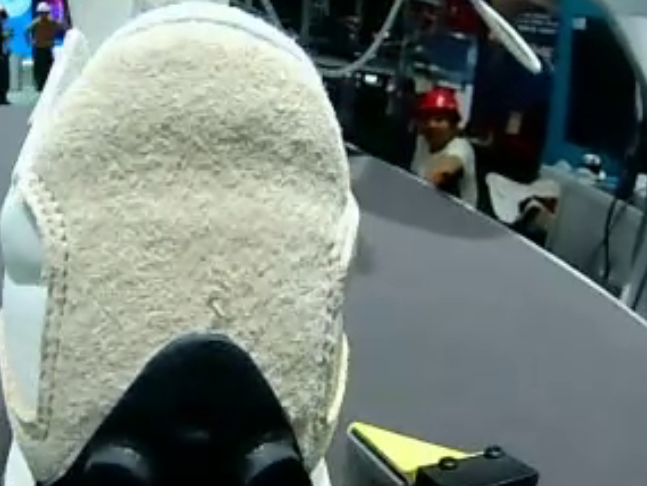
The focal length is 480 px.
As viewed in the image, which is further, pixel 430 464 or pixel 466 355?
pixel 466 355

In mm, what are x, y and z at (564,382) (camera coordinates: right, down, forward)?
(126, 66, 215)

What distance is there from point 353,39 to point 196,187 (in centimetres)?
276.0

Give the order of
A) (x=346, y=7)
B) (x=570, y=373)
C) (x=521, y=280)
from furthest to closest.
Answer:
(x=346, y=7), (x=521, y=280), (x=570, y=373)

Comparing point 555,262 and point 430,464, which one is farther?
point 555,262

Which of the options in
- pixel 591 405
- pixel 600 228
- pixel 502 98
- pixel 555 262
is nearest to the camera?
pixel 591 405

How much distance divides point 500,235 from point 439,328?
0.214 m

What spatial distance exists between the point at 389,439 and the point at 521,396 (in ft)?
0.414

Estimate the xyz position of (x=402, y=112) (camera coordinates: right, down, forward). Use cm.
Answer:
(51.6, -79.1, 287.9)

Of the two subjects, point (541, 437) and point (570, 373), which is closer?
point (541, 437)

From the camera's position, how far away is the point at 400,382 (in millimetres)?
195

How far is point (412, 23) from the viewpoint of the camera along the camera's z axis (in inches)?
105.68

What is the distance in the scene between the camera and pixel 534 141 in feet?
12.430

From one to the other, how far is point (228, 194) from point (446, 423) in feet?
0.479

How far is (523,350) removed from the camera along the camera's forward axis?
23.7 cm

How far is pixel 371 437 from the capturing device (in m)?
0.105

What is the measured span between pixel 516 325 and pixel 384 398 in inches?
4.71

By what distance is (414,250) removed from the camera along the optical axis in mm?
341

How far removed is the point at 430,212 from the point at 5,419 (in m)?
0.388

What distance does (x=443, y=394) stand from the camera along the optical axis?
7.59 inches

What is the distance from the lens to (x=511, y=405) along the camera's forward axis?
19.3 centimetres

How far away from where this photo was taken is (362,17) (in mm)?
2511

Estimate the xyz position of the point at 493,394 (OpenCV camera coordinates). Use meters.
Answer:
(0.079, 0.064, 0.198)
